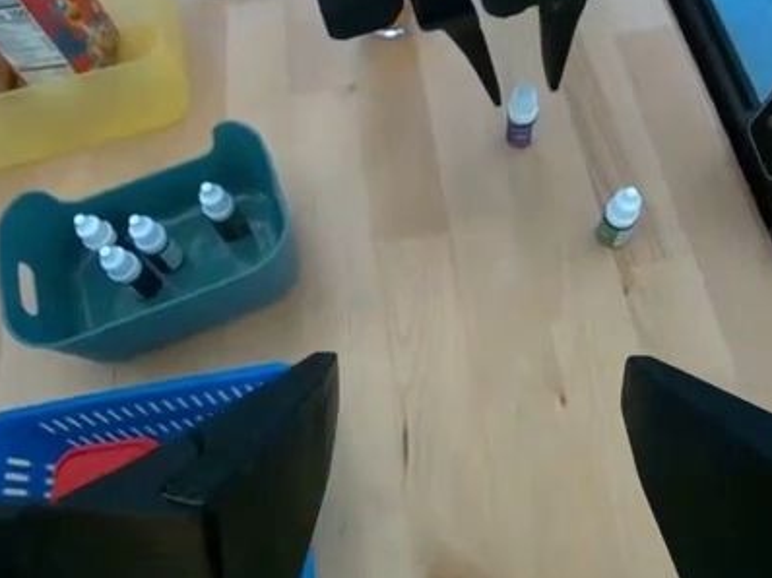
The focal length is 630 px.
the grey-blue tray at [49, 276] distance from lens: 36.6 cm.
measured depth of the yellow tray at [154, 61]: 38.9 cm.
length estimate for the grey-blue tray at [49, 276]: 16.2 cm.
